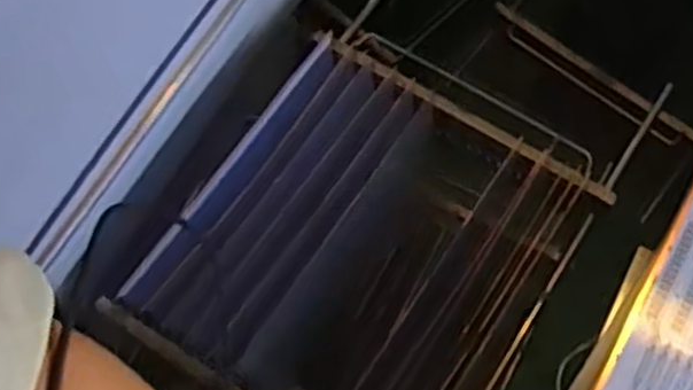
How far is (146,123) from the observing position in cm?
92.1

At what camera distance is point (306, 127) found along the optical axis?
0.980m

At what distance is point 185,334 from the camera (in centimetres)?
88.3

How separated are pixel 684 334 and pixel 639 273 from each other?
0.221 feet

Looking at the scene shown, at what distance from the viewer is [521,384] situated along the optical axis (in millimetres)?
1200

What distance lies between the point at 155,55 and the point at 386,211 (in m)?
0.355

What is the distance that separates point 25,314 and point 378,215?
0.705 meters

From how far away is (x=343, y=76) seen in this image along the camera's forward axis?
100.8 cm

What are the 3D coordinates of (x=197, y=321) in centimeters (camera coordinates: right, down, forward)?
(-15.1, 13.1, 89.0)

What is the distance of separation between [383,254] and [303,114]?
0.794 ft

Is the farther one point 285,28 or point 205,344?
point 285,28

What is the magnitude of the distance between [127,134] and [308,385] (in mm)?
453

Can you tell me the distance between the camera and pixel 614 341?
2.041 feet

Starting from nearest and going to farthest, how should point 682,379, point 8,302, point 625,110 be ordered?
1. point 8,302
2. point 682,379
3. point 625,110

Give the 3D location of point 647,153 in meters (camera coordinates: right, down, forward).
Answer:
(0.463, -0.066, 1.252)

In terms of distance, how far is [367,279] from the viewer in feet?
3.664

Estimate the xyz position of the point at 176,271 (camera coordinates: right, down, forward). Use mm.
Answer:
(-177, 81, 919)

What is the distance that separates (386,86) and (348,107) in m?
0.050

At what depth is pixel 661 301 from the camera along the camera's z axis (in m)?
0.628

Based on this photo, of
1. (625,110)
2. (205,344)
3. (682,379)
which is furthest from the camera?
(625,110)

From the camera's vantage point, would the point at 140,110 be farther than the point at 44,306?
Yes

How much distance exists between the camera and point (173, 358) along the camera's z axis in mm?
897

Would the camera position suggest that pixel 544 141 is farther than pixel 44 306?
Yes
